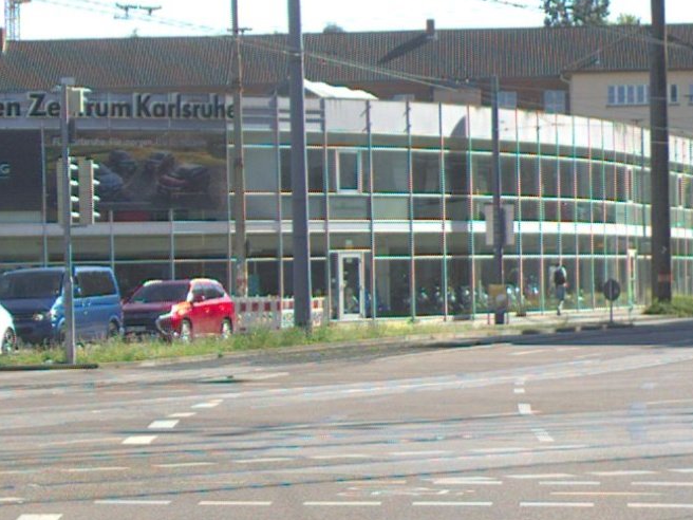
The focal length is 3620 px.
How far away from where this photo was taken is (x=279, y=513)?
73.6 feet

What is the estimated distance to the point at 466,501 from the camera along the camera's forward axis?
23272 mm

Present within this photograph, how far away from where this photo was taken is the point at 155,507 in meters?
23.0

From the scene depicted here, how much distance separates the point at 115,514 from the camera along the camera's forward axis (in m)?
22.4

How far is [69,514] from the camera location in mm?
22329
